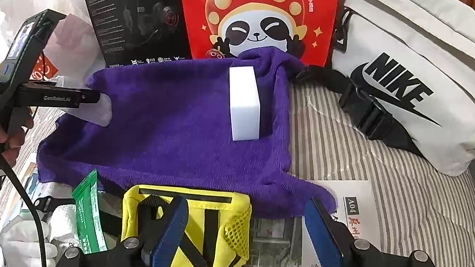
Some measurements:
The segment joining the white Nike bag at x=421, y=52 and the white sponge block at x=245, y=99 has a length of 22.0 centimeters.
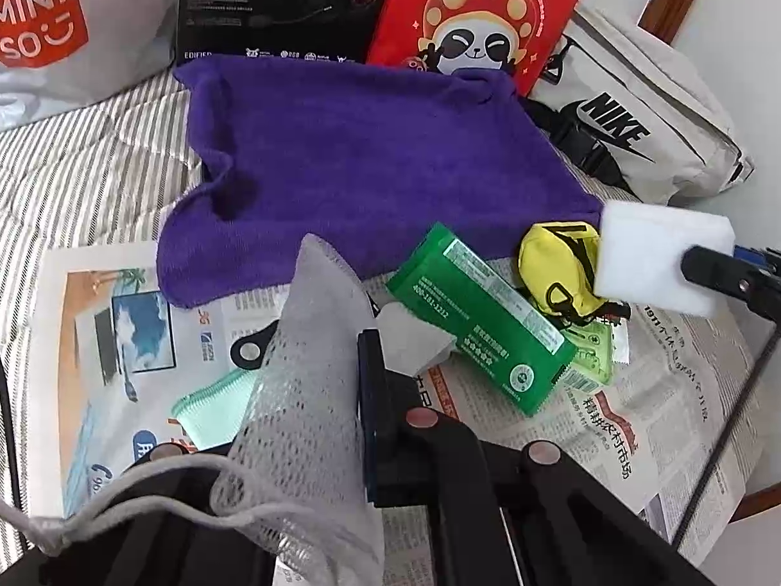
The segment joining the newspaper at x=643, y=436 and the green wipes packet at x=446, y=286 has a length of 20.0 centimeters.
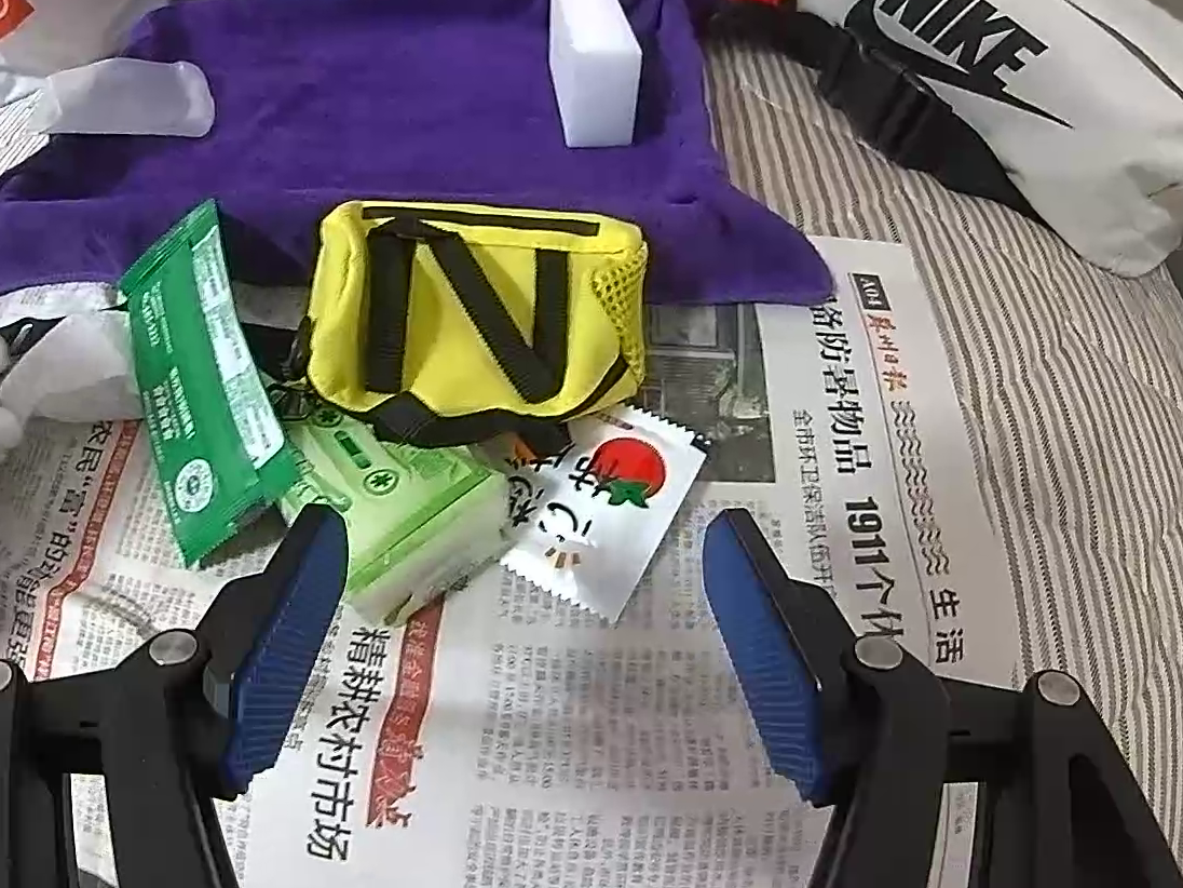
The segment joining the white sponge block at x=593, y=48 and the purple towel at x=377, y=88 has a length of 13.4 centimeters.
